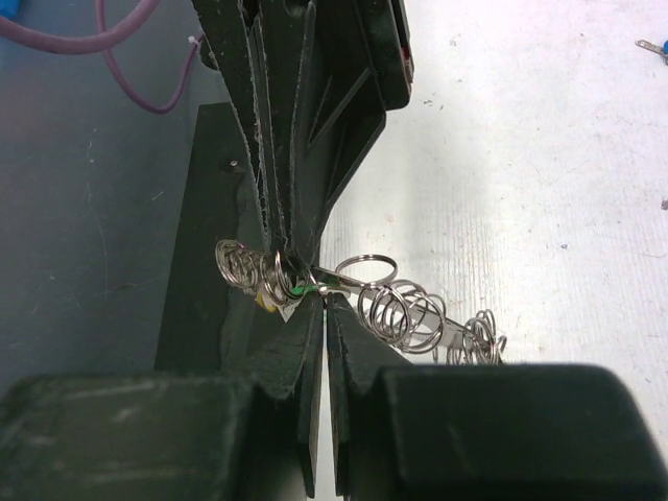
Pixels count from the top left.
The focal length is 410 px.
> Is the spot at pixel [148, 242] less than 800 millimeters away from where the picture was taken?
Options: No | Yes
Yes
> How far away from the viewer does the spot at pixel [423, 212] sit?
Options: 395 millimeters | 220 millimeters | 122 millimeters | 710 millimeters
395 millimeters
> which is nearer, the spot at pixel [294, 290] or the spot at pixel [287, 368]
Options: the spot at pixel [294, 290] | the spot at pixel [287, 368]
the spot at pixel [287, 368]
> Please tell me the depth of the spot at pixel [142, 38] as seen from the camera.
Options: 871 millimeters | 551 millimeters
551 millimeters
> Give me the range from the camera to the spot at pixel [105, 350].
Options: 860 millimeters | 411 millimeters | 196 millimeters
411 millimeters
